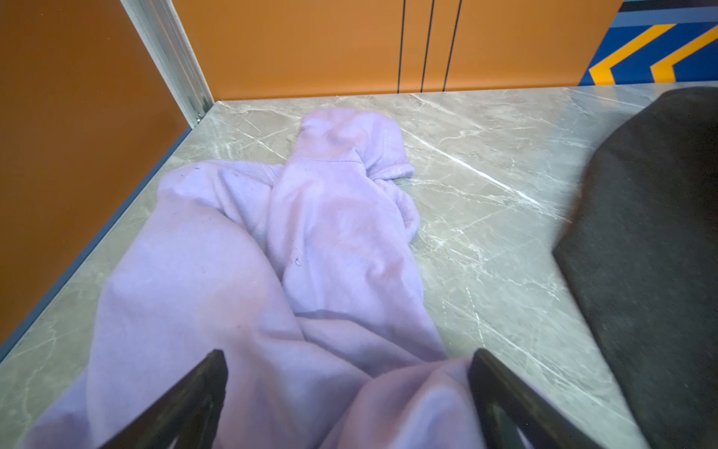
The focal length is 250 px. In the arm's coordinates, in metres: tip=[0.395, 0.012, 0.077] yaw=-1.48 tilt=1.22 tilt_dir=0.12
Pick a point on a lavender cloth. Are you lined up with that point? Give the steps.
Lavender cloth: at (267, 267)
Where the gripper would land if lowered vertically: (356, 401)
Gap right in the picture ≈ -0.052 m
Gap up in the picture ≈ 0.060 m
Picture right, in the arm's axes = (cos(yaw), sin(yaw)) = (cos(-1.48), sin(-1.48)) = (0.091, -0.996)
Picture up, in the arm's axes = (-sin(yaw), cos(yaw)) = (0.996, 0.091)
Move = gap right × picture right + gap up × picture up = -0.052 × (0.091, -0.996) + 0.060 × (0.996, 0.091) = (0.055, 0.057) m
Goal = tip + move = (0.395, 0.012) + (0.055, 0.057) = (0.450, 0.069) m
Length of the move = √(0.055² + 0.057²) = 0.079 m
Lined up (within 0.02 m)? 0.079 ≥ 0.02, so no
